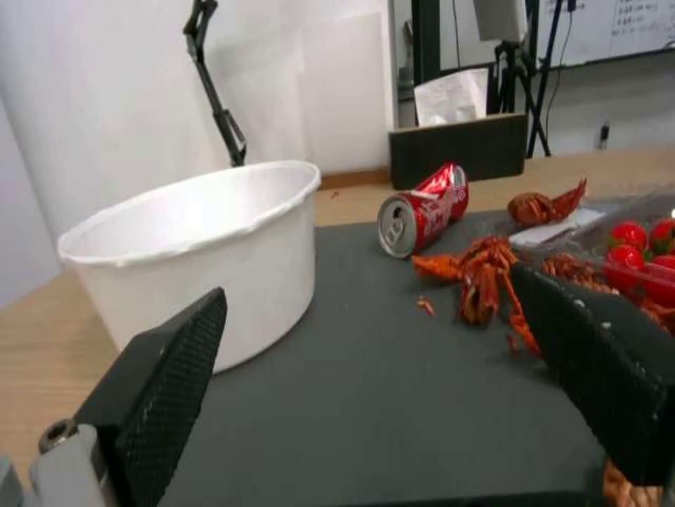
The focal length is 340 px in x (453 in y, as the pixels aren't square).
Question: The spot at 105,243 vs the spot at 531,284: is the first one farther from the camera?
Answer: Yes

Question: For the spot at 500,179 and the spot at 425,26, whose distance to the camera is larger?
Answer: The spot at 425,26.

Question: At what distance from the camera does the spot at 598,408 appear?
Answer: I'd say 8.1 cm.

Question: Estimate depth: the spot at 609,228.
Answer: Looks like 31.1 cm.

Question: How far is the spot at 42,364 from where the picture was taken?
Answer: The spot at 42,364 sits about 33.6 cm away.

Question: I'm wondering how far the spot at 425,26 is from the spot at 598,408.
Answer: 78.1 cm

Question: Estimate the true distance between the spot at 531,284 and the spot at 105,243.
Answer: I'd say 36.5 cm.

